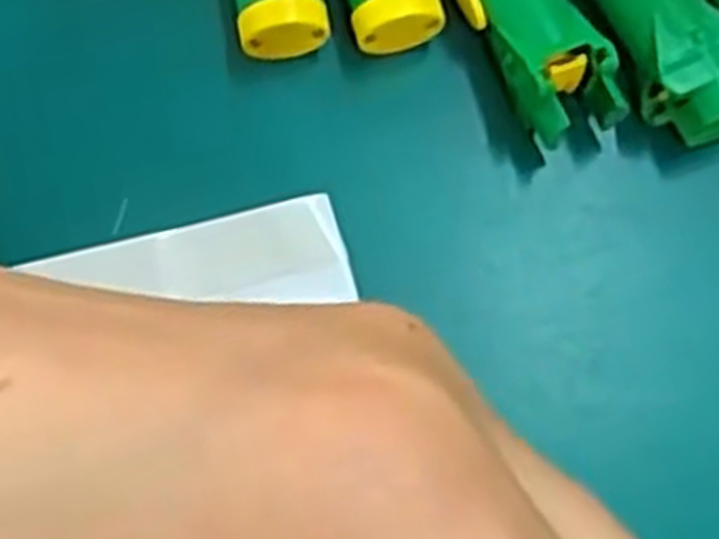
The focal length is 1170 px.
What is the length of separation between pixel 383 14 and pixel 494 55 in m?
0.026

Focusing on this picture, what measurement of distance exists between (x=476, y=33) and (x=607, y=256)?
0.055 meters

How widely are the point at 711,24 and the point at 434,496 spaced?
168 mm

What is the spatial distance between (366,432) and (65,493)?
0.029m

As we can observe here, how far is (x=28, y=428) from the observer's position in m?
0.114

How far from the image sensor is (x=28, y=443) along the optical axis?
0.113 metres

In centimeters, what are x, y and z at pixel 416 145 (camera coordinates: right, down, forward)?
(1.2, -2.8, 26.1)

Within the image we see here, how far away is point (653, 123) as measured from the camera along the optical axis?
0.843 feet

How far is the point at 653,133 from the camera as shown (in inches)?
10.25

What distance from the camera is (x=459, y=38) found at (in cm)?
25.6

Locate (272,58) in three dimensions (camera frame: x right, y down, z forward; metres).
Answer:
(-0.019, -0.047, 0.257)

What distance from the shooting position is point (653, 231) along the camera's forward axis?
260mm

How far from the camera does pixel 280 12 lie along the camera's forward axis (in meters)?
0.244

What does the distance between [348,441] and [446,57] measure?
16.1 centimetres

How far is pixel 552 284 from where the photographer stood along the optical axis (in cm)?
26.1

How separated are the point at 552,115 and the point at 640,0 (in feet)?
0.108

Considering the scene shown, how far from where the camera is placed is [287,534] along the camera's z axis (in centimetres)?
10.7

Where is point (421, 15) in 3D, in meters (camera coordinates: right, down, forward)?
(0.013, -0.054, 0.247)
